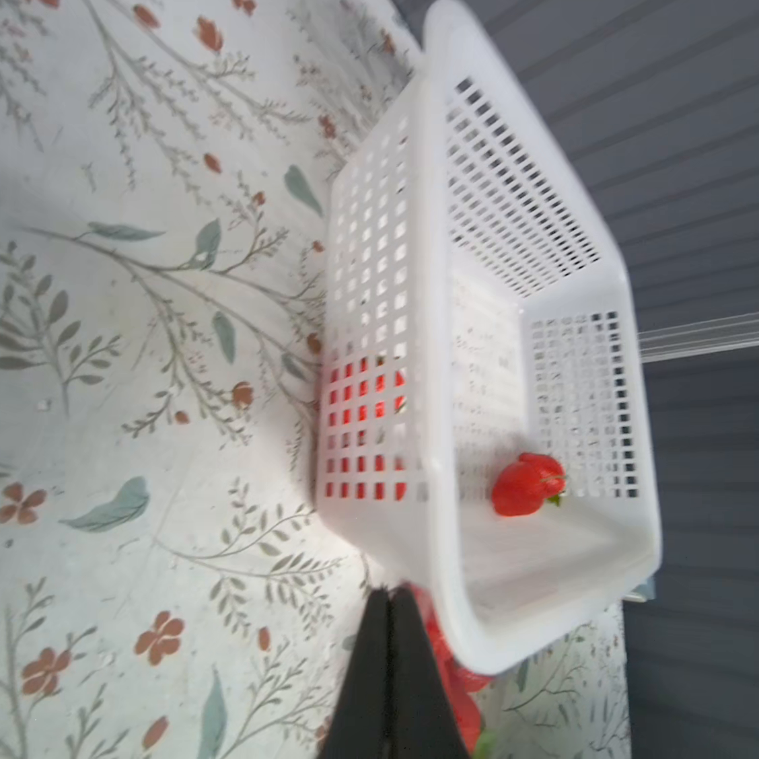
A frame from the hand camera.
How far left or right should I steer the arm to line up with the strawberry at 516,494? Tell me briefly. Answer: 0.102 metres right or so.
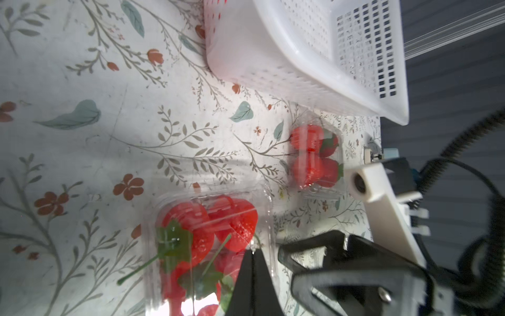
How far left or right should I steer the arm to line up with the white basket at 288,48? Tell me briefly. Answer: 0.016 metres right or so.
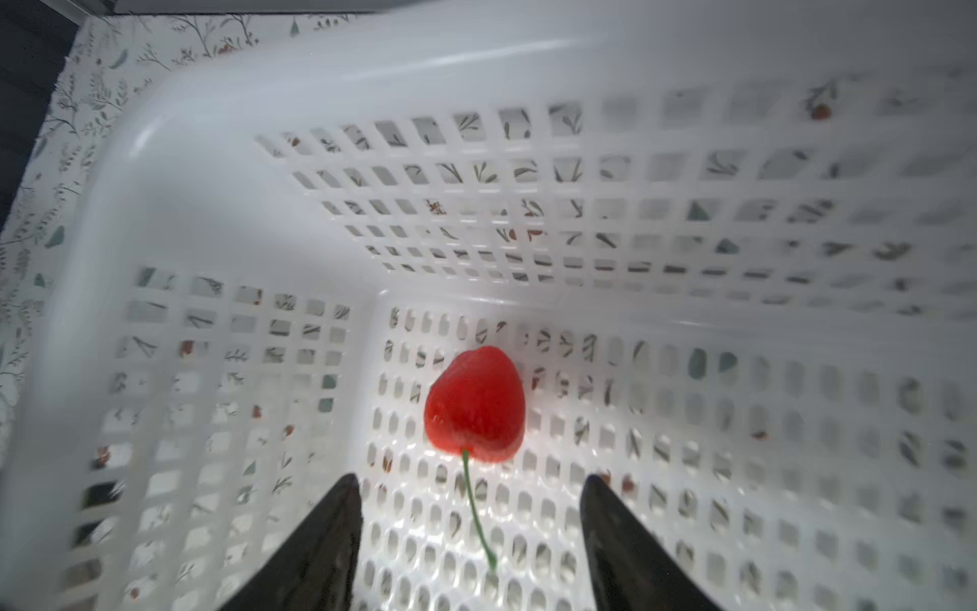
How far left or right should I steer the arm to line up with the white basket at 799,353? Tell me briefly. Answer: 0.111 metres right or so.
